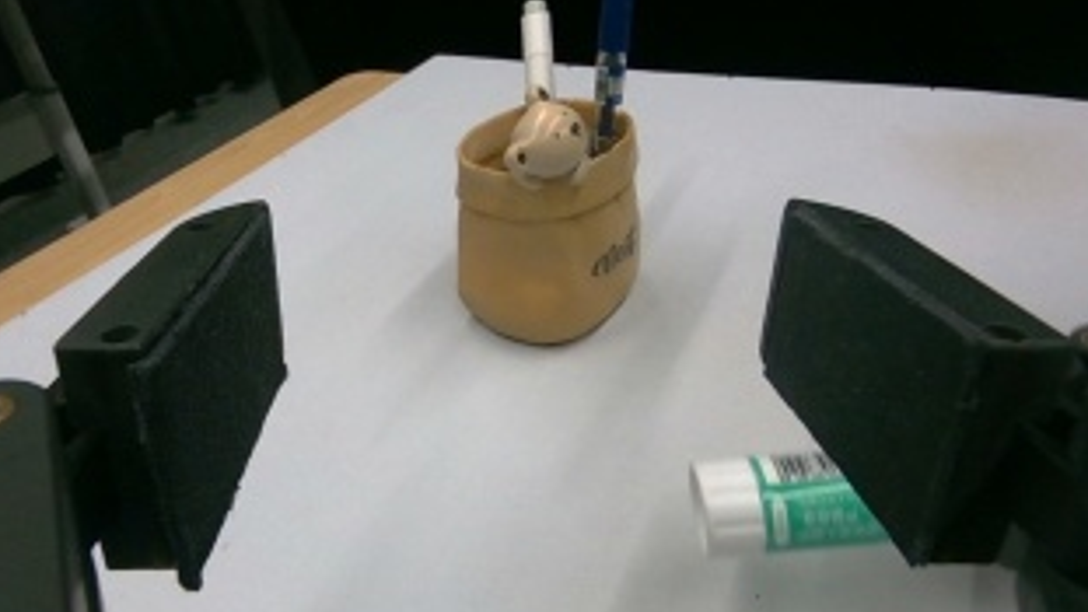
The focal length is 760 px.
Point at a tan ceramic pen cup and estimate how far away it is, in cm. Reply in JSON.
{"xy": [547, 243], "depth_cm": 29.4}
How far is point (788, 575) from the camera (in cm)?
22.1
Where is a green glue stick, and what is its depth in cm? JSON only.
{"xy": [778, 505], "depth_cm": 18.6}
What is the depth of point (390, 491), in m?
0.267
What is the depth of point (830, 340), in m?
0.097
